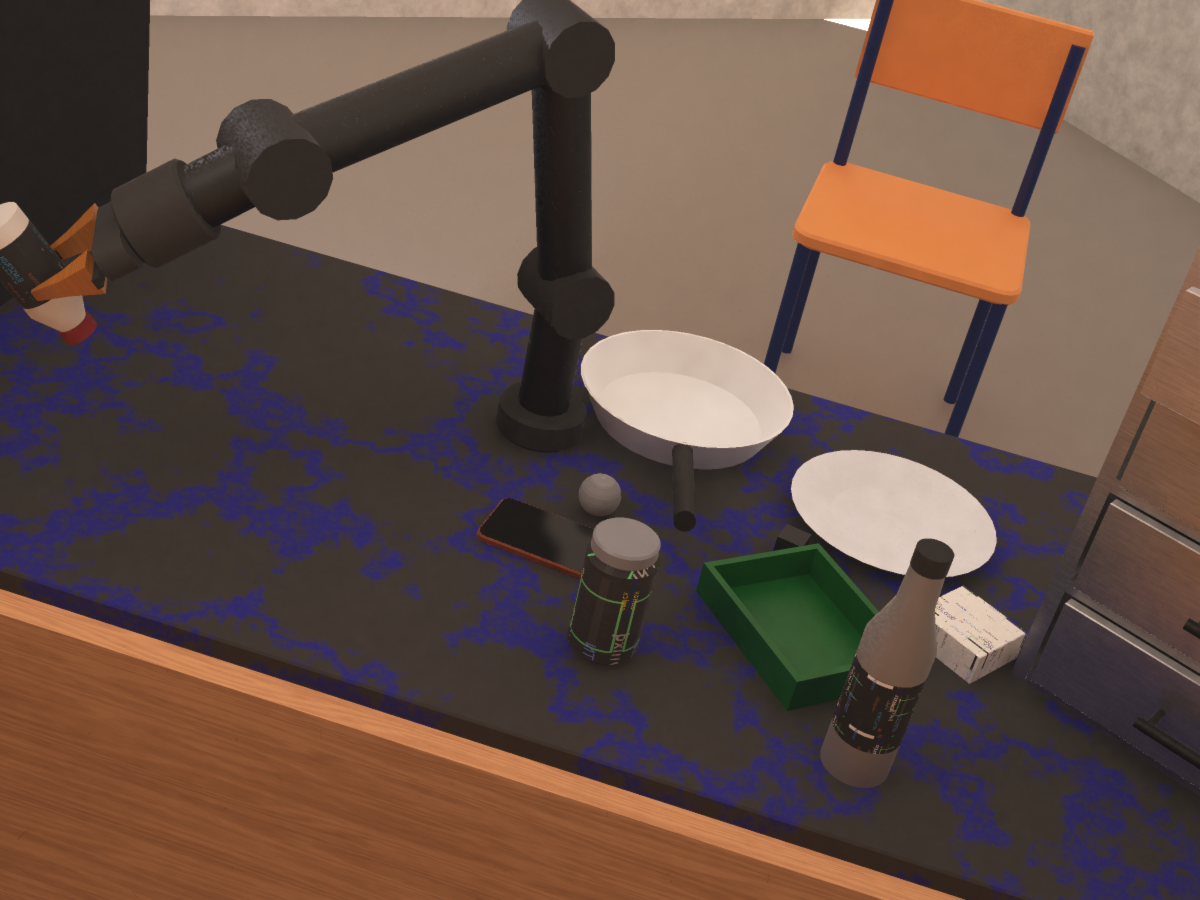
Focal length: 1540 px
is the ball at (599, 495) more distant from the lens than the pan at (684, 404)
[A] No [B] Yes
A
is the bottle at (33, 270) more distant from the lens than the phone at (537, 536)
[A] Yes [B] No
B
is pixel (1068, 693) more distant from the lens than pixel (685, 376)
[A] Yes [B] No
B
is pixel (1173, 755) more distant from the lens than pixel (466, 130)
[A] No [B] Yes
A
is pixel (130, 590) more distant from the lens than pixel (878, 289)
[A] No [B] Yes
A
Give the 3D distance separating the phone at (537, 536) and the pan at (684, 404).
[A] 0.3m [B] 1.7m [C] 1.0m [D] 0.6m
A
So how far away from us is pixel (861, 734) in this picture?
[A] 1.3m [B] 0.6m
A
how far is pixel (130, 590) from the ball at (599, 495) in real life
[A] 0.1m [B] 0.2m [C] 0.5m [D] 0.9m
C
